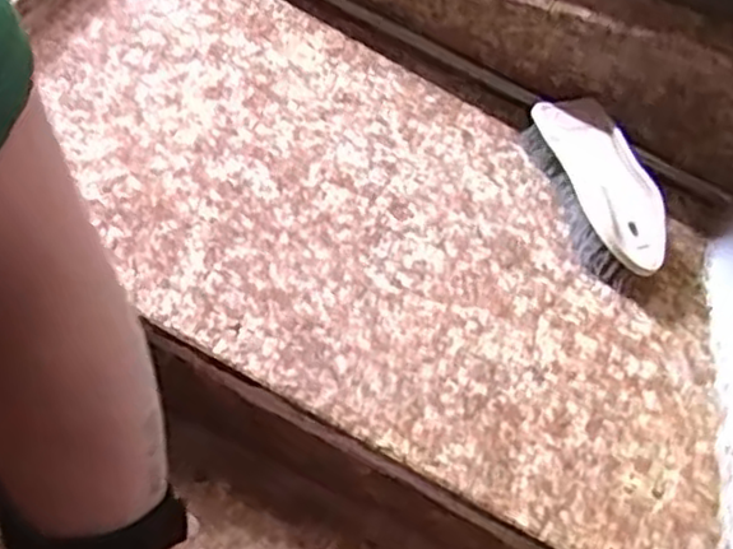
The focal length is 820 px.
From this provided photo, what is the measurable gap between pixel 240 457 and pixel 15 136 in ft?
1.19

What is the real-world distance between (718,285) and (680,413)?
10.9 cm

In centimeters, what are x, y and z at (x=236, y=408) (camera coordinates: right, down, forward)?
(-8.4, 8.7, 53.0)

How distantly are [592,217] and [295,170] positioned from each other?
20.2cm

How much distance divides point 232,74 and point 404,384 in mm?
255

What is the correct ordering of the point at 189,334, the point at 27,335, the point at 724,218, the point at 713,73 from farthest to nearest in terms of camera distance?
1. the point at 724,218
2. the point at 713,73
3. the point at 189,334
4. the point at 27,335

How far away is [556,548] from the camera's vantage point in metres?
0.47

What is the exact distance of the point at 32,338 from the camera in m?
0.28

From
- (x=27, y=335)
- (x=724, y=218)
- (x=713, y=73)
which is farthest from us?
(x=724, y=218)

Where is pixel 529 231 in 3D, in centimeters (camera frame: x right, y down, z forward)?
(11.3, -3.0, 57.4)

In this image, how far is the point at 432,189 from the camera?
57.0cm

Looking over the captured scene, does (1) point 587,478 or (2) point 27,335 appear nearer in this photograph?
(2) point 27,335

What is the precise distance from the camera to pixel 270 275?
0.51 m

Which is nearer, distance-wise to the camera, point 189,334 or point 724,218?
point 189,334

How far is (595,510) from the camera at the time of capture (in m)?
0.49

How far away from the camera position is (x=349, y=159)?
567mm

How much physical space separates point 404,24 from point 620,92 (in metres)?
0.17

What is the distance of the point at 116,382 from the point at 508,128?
398 millimetres

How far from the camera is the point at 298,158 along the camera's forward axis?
0.56 meters

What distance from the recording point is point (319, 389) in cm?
48.4

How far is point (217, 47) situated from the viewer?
59.2 centimetres

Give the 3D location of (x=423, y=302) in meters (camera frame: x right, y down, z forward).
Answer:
(0.037, 0.018, 0.527)
